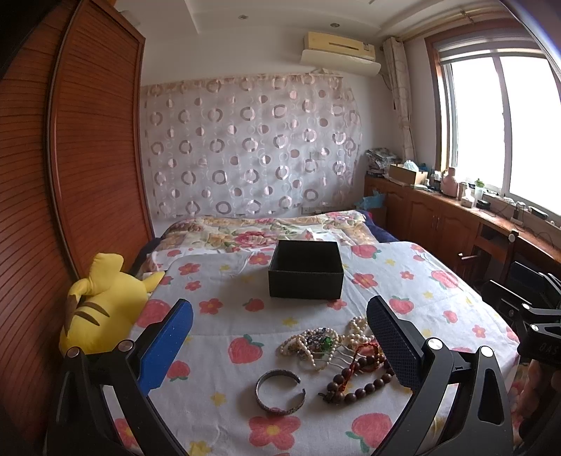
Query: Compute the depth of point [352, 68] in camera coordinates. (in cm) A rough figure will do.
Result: Point [352, 68] sits about 169 cm away.
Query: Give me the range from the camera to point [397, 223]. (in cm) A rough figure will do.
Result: Approximately 180 cm.
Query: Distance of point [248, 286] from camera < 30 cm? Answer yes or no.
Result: No.
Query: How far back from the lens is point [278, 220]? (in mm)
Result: It's roughly 1561 mm from the lens.
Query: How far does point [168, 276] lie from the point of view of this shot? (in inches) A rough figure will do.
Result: About 17 in from the camera.
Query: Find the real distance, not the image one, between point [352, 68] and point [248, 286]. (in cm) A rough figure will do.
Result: roughly 246 cm
